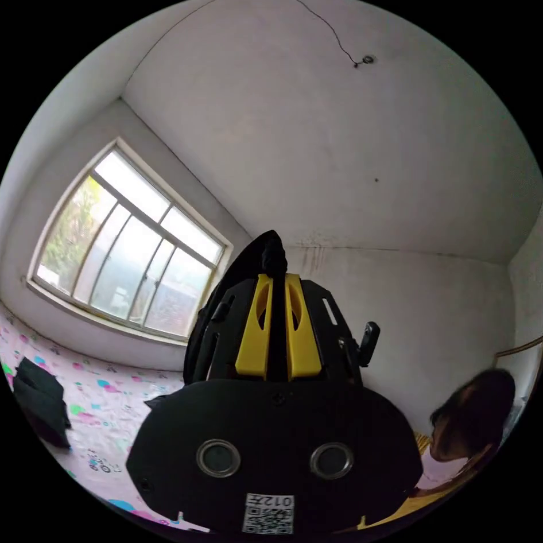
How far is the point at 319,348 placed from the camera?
0.069 m

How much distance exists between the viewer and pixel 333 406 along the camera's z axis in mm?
42

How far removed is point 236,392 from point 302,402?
0.077ft

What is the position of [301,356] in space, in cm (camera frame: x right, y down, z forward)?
(1.3, 3.8, 6.6)

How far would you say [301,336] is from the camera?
75mm

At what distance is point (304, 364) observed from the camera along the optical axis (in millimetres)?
62

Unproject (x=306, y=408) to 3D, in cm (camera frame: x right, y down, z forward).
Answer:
(1.2, 4.6, 4.2)

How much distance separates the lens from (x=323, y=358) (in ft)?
0.211

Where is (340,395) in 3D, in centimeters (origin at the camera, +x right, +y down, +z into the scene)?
(2.5, 4.5, 4.5)

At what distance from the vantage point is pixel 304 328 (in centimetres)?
7.9

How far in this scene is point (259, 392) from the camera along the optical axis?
47 mm

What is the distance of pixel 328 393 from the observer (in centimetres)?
4.6

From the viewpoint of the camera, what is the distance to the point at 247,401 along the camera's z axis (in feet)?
0.144
